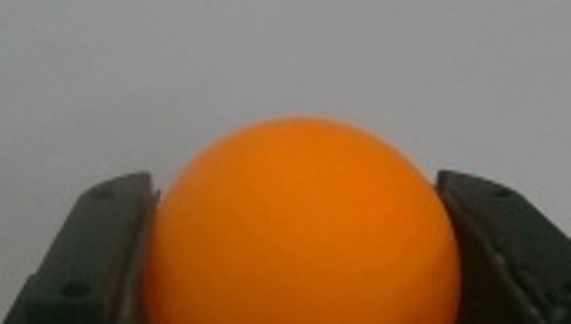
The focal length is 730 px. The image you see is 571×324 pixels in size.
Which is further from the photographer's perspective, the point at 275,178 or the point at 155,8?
the point at 155,8

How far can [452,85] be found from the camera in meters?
0.24

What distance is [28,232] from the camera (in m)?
0.17

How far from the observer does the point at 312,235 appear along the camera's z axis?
0.223ft

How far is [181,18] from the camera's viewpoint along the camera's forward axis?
0.22 m

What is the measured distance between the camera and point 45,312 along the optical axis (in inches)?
2.72

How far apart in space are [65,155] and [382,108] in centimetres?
9.8

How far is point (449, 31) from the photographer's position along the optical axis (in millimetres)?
255

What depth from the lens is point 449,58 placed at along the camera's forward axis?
248 mm

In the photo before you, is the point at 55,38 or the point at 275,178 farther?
the point at 55,38

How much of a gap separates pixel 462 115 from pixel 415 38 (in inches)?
1.25

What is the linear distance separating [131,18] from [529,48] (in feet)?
0.46

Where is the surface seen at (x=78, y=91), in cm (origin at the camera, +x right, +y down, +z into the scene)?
(-5.7, -1.9, 19.6)

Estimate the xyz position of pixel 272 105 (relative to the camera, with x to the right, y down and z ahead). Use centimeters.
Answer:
(-0.4, -1.7, 21.5)

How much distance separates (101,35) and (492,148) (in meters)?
0.12

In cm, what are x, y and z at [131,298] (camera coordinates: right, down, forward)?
(-1.8, 1.6, 8.2)

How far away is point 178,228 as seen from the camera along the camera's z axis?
8.2 cm

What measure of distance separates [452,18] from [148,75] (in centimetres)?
11.3

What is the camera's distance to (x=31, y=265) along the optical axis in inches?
6.56

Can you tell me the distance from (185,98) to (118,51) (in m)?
0.02
